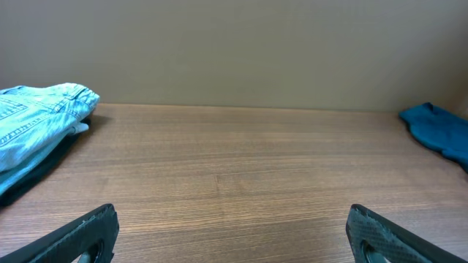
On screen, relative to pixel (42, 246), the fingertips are higher.
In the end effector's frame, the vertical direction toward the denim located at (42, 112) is down.
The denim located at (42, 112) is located 428 mm from the end effector's fingertips.
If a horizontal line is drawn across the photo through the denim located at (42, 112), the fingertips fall below it.
